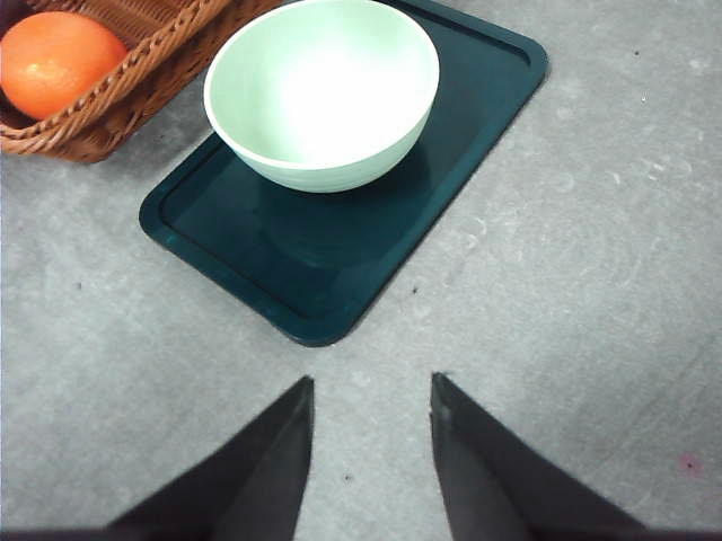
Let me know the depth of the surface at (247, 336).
29.1 centimetres
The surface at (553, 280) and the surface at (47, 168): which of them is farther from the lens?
the surface at (47, 168)
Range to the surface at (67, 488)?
26.1 centimetres
